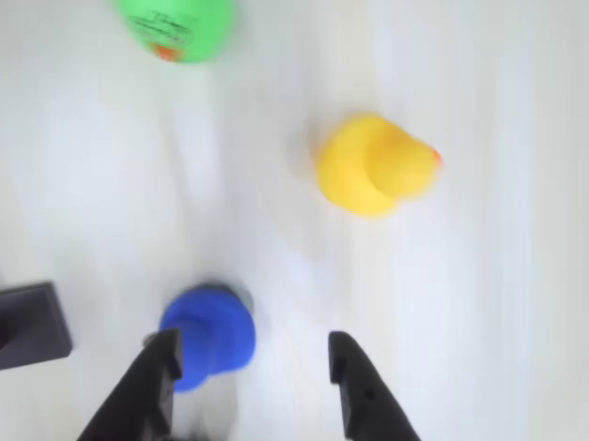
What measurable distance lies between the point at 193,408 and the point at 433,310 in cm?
18.5

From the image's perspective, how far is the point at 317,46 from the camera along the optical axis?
23.5 cm

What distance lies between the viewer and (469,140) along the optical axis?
258 millimetres

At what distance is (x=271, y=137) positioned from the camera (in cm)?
22.5

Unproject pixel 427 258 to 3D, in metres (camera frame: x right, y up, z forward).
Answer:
(0.097, -0.028, 0.247)

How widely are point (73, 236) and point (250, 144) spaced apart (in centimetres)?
12.9

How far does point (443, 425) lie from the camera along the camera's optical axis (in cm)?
24.0

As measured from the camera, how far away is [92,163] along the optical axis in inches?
7.87

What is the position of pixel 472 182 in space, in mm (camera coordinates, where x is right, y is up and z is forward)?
(131, 27, 257)

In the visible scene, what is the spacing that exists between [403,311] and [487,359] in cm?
7.5

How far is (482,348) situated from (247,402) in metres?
0.176

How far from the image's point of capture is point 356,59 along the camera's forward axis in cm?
24.1

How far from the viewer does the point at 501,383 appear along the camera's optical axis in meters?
0.250

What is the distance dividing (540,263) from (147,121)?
0.991 feet

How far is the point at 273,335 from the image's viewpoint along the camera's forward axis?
0.727 ft

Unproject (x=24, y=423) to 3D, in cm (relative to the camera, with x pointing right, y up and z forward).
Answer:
(-17.6, -13.3, 18.9)

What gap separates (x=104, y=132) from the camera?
7.95 inches

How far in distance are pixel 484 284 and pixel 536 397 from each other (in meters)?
0.100
